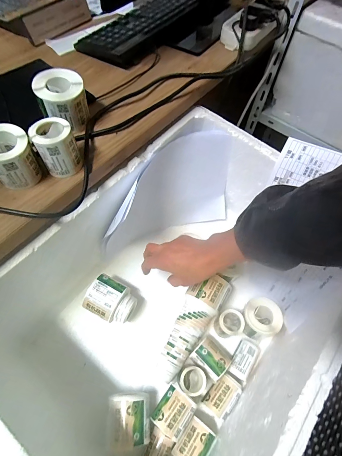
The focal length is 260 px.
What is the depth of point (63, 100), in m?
0.358
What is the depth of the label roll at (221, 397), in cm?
44.2
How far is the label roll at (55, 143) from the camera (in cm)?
34.0
